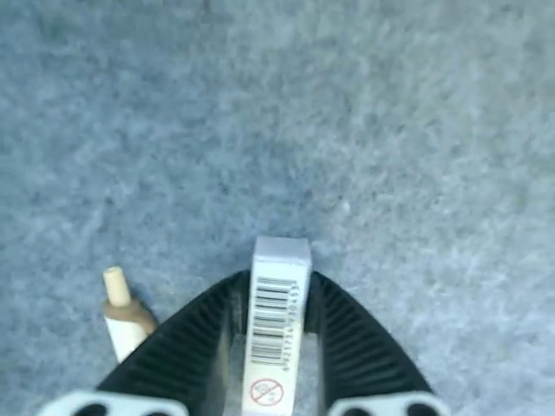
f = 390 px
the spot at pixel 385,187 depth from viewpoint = 11.3 centimetres
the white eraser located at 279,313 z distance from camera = 10.9 centimetres
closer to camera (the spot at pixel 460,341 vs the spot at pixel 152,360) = The spot at pixel 152,360
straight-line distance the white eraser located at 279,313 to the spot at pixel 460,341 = 6.3 centimetres
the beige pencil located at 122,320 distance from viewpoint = 12.0 centimetres
